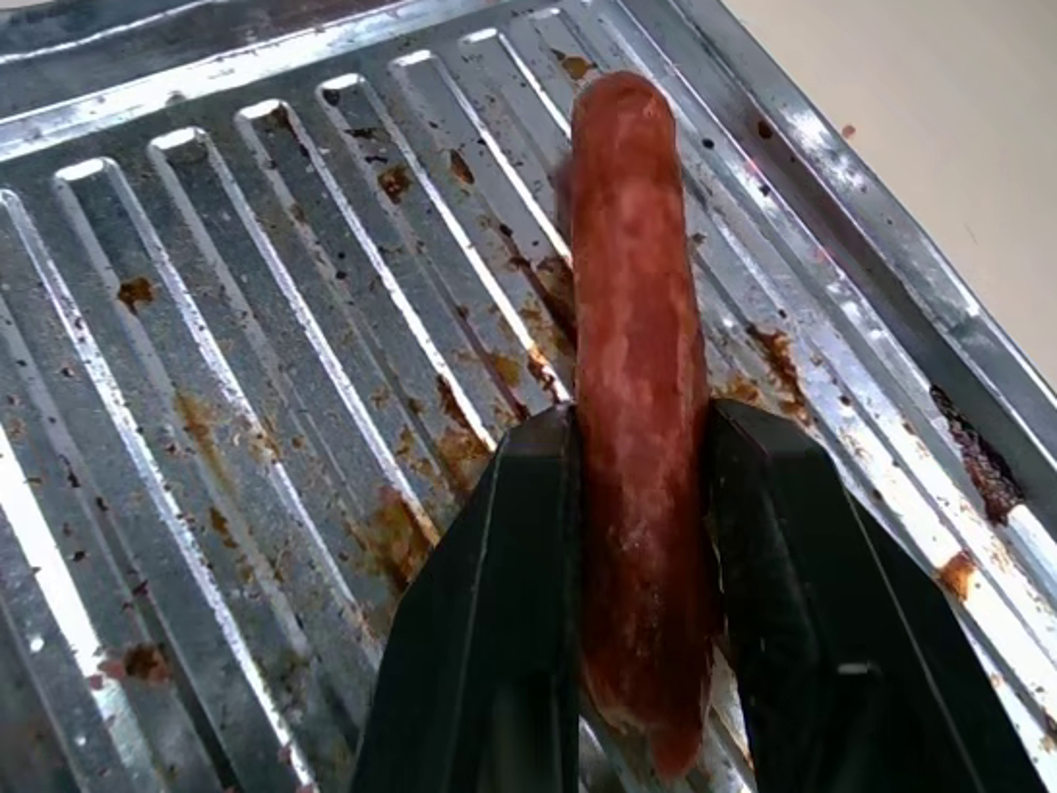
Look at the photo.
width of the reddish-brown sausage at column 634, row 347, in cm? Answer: 1.6 cm
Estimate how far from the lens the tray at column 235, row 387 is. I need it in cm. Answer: 10.9 cm
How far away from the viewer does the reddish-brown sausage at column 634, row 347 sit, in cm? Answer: 9.5 cm
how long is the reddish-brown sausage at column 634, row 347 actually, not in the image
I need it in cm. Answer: 9.3 cm
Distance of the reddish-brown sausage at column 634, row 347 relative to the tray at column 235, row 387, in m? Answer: 0.059 m
